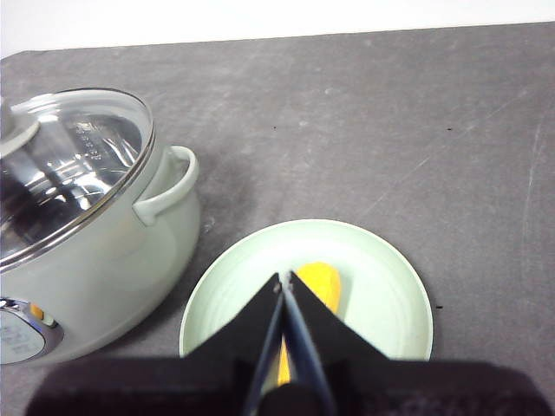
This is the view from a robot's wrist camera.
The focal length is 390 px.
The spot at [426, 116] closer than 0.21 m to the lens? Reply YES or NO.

NO

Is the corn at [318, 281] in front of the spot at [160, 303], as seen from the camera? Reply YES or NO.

YES

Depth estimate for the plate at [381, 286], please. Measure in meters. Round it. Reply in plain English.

In this image, the depth of the plate at [381, 286] is roughly 0.34 m.

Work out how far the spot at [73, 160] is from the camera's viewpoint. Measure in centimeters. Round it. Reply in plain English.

The camera is separated from the spot at [73, 160] by 43 cm.

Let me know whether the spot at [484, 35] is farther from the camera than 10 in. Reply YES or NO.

YES

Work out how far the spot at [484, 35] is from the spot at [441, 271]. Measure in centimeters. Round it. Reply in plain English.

The segment joining the spot at [484, 35] and the spot at [441, 271] has a length of 46 cm.

